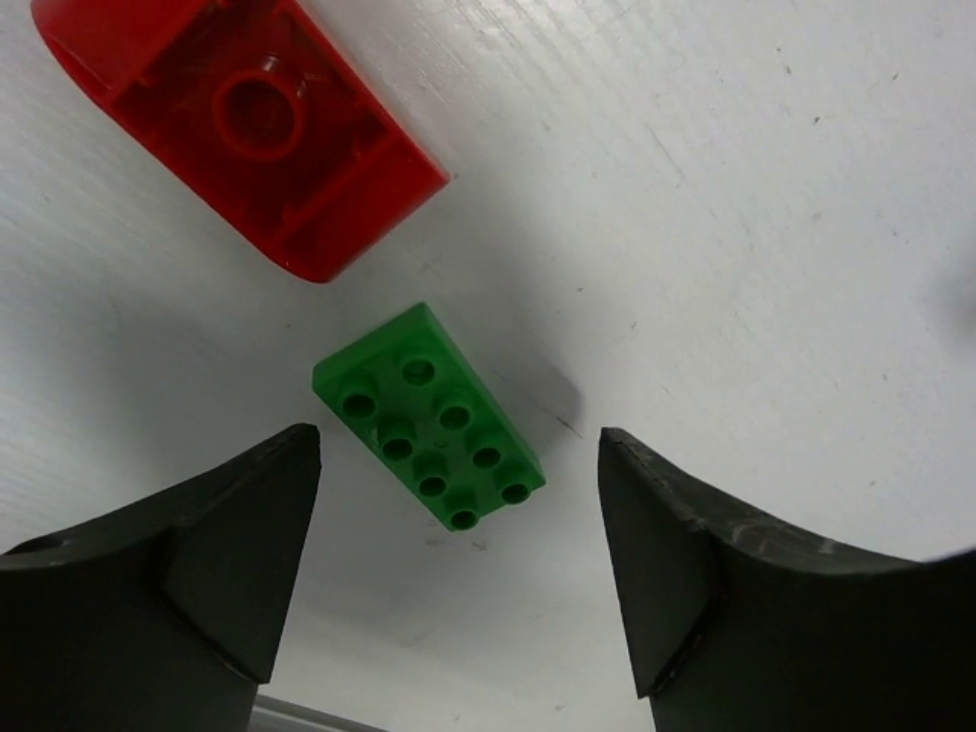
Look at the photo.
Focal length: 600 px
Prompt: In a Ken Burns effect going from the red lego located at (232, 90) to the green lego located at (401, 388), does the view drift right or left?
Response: right

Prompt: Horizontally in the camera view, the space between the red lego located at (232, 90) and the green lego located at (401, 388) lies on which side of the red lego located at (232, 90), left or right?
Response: right

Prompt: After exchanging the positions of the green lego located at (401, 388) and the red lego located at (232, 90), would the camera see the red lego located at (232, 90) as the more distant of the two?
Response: yes

